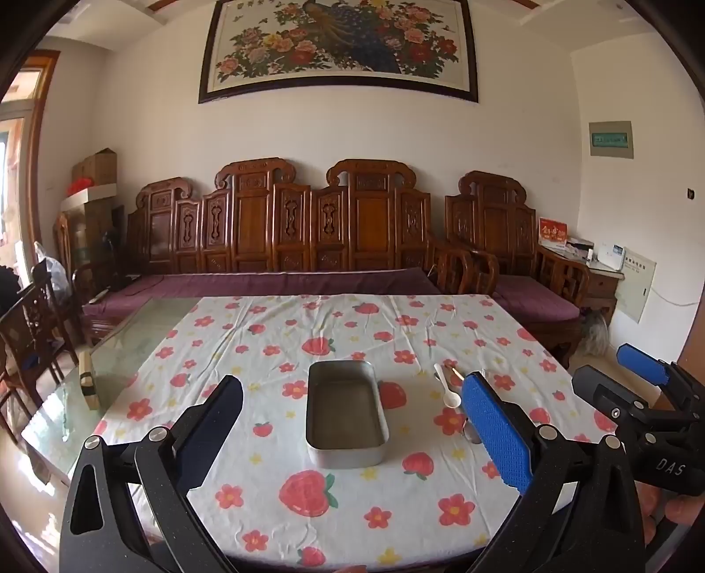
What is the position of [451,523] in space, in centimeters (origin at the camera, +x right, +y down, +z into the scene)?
(13.5, 30.2, 25.4)

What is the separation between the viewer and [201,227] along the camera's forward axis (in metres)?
1.473

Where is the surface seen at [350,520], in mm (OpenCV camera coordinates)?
(-2, 292, 272)

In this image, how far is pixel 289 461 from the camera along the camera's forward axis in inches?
14.14

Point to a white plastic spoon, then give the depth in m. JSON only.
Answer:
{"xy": [448, 391], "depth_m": 0.506}

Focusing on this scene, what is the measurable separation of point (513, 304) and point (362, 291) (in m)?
0.709

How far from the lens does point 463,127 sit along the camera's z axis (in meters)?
1.356

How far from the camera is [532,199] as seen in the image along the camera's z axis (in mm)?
1509

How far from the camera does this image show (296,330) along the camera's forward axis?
0.724 meters

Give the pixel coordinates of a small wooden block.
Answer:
(88, 384)

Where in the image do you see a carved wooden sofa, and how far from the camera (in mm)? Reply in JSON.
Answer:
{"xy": [309, 229], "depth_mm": 1501}

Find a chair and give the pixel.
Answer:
(31, 326)

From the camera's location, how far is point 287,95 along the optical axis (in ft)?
4.161

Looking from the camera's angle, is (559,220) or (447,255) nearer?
(447,255)

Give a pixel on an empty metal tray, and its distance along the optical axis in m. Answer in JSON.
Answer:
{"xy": [346, 454], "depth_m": 0.336}

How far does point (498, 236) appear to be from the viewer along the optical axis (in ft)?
5.011

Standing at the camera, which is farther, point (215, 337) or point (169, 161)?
point (169, 161)

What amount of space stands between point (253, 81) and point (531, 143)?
1.895 metres

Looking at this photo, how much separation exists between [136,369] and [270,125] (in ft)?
4.873

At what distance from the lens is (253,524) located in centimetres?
25.1

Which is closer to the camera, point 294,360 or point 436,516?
point 436,516

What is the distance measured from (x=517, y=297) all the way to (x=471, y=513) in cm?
114.4
